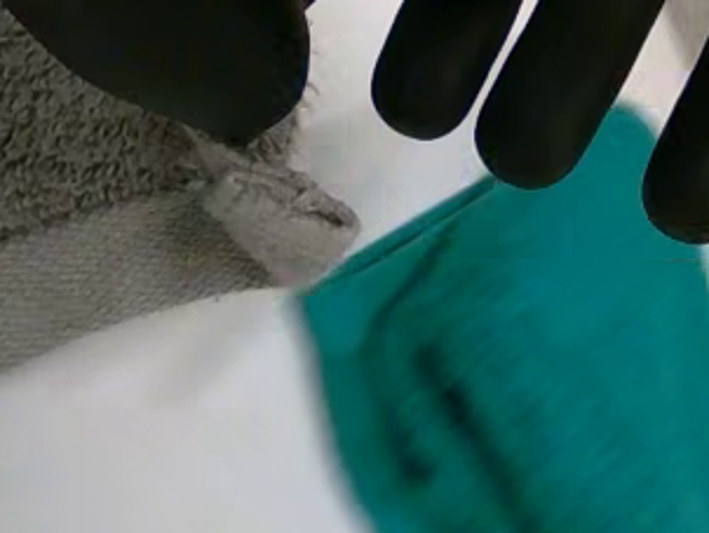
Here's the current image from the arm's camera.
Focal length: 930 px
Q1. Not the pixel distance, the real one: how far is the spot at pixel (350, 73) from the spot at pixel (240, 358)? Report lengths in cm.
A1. My estimate is 10.7 cm.

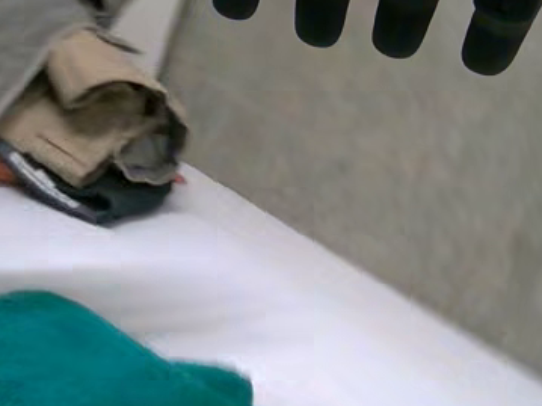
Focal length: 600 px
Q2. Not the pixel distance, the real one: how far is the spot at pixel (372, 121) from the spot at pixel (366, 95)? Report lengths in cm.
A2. My estimate is 3.3 cm.

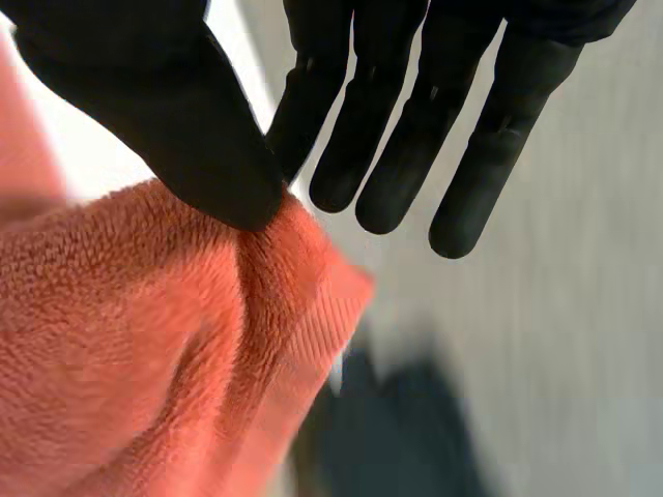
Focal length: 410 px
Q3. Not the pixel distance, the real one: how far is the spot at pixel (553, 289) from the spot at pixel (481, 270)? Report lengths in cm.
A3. My estimate is 10.2 cm.

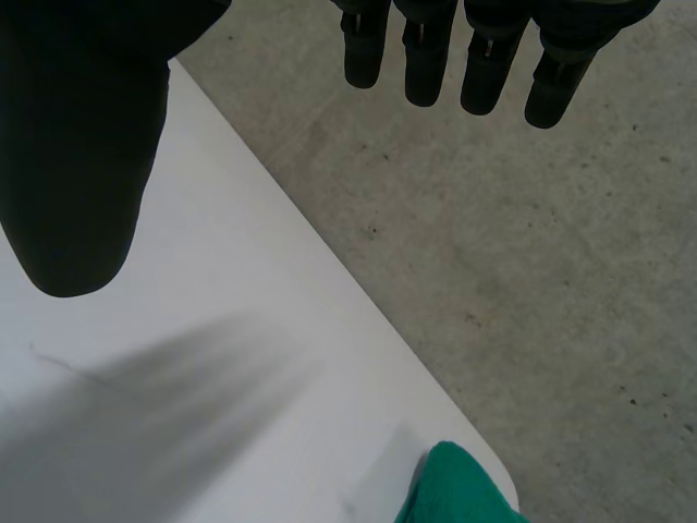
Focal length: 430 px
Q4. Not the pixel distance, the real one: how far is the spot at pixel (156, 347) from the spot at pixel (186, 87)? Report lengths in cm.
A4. My estimate is 55.4 cm.

